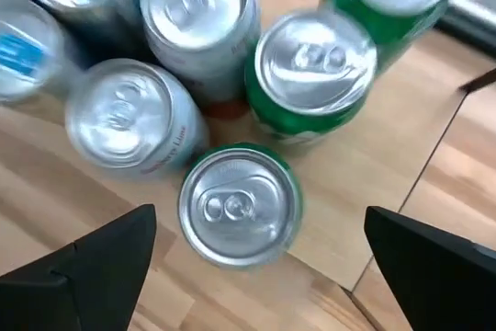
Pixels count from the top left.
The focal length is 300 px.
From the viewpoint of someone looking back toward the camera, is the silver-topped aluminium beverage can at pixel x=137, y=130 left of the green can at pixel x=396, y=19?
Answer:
No.
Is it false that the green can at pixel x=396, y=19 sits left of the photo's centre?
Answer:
Yes.
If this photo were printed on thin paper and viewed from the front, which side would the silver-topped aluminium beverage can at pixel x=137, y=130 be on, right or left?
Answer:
Left.
